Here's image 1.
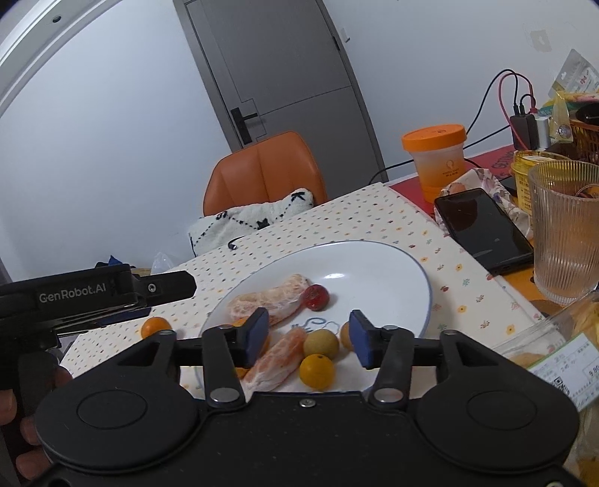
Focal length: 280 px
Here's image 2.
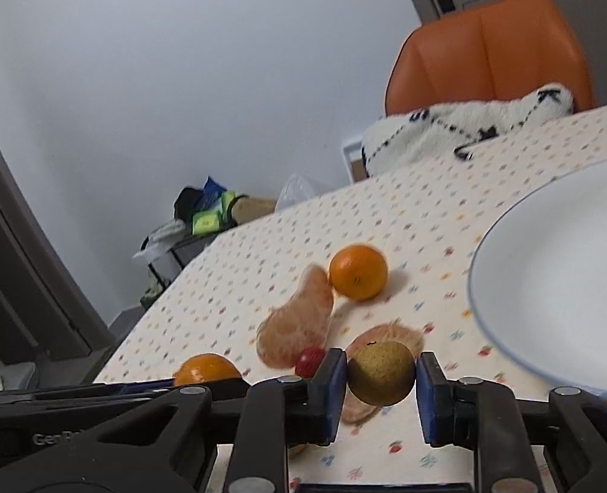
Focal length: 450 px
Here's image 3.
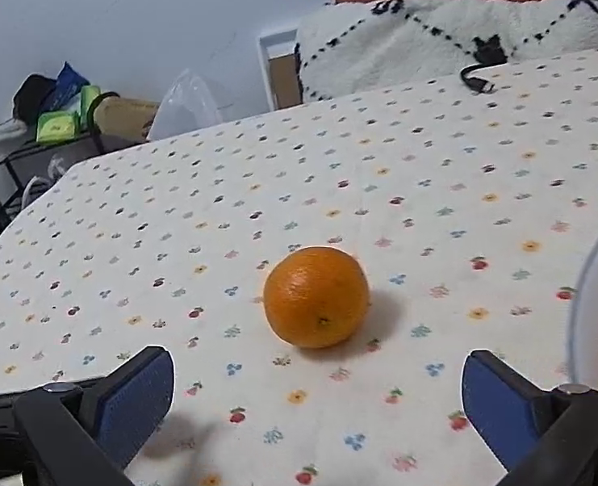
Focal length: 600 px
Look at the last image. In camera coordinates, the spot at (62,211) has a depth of 1.6ft.
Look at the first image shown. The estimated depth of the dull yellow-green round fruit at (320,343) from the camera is 0.7ft.
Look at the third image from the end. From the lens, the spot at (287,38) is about 4.5ft away.
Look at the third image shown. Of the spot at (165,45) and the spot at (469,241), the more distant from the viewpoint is the spot at (165,45).
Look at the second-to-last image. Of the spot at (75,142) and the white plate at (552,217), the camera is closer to the white plate at (552,217).
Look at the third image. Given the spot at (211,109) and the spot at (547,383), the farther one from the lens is the spot at (211,109).
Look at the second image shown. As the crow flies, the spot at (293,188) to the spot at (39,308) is 7.3ft.
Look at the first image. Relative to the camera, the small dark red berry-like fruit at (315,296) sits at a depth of 0.9ft.
